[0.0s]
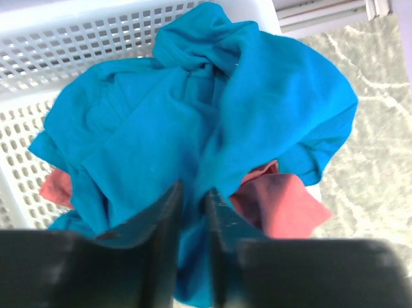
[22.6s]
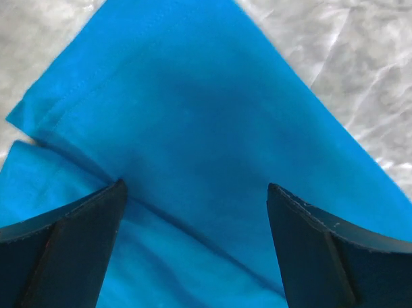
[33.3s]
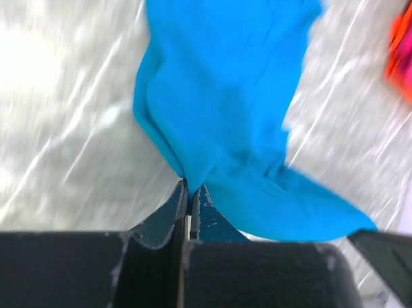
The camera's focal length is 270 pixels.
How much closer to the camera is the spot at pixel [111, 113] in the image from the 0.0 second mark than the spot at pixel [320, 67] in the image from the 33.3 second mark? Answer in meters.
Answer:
0.150 m
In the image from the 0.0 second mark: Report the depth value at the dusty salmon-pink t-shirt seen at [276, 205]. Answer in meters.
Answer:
Around 0.184 m
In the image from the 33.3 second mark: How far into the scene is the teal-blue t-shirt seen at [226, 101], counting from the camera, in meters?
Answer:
Around 0.288 m
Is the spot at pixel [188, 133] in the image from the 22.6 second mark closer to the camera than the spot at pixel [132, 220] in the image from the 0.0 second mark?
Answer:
No
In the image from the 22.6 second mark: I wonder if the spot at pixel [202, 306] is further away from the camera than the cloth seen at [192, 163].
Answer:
Yes
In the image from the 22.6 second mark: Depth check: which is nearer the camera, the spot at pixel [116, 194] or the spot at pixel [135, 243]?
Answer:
The spot at pixel [116, 194]
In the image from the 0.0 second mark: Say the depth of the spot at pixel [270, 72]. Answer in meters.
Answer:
Around 0.188 m
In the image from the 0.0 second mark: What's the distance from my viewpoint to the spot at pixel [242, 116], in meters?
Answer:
Around 0.169 m
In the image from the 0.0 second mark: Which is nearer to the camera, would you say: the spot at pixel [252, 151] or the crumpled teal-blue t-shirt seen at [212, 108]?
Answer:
The spot at pixel [252, 151]
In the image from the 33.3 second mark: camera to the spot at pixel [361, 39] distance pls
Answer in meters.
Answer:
Around 0.451 m
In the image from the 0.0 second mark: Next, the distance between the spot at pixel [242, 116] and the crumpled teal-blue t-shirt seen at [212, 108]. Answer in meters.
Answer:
Around 0.075 m
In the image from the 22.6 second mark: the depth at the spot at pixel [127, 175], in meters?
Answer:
Around 0.148 m
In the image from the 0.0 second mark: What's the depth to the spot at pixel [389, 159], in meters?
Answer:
Around 0.435 m
